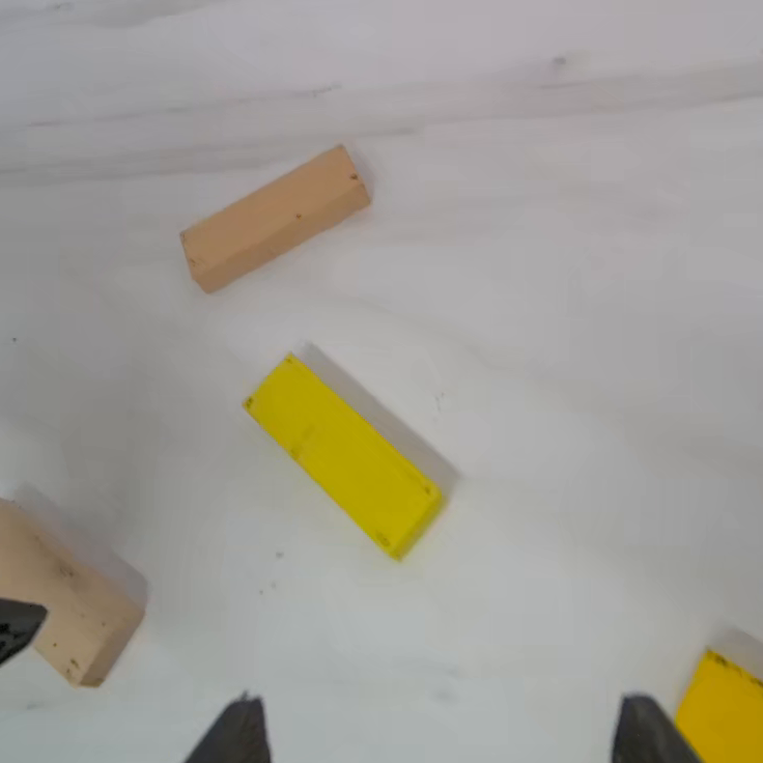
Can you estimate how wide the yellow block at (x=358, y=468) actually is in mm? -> ~29 mm
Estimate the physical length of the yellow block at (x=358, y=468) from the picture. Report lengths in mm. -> ~88 mm
